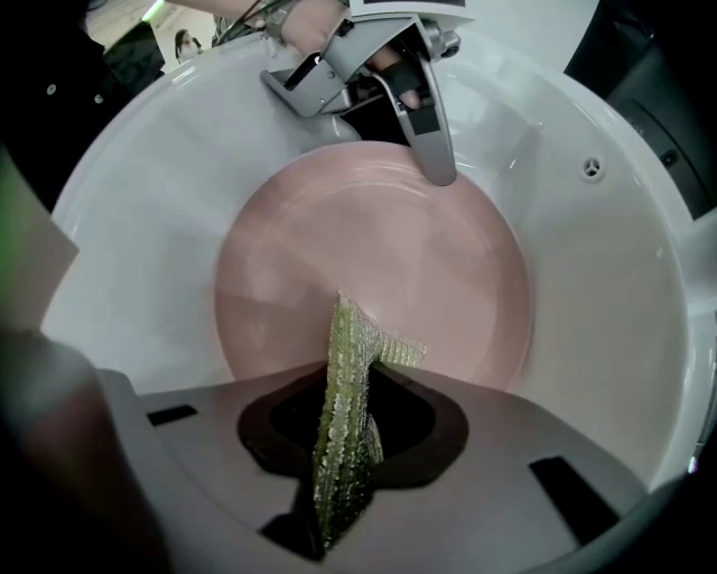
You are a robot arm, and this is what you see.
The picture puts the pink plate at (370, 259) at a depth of one hundred forty-seven millimetres.
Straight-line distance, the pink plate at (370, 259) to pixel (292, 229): seventy-three millimetres.
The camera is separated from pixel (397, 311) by one hundred forty-three millimetres.
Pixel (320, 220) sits one hundred forty-three millimetres from the camera.
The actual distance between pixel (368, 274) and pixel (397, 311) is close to forty-one millimetres.
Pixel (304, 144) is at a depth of one hundred forty-three millimetres.
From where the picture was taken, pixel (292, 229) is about one hundred thirty-nine millimetres away.
